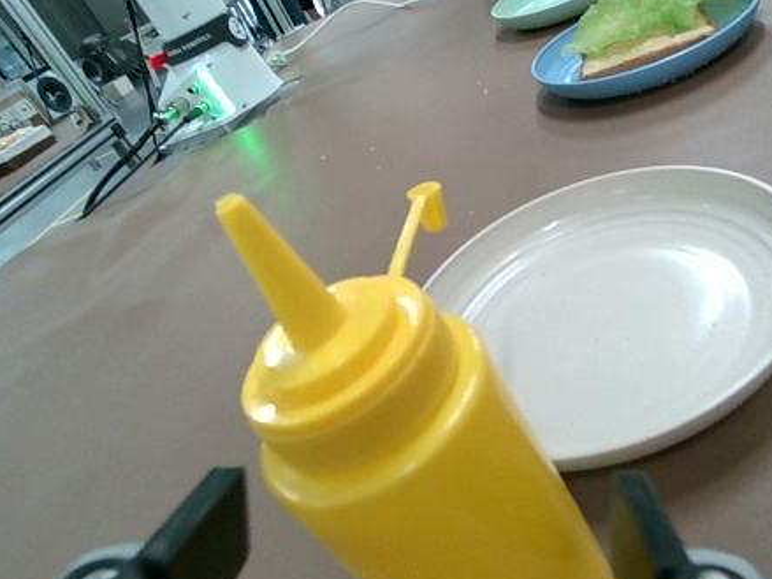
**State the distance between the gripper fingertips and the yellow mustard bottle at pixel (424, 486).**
6.0 cm.

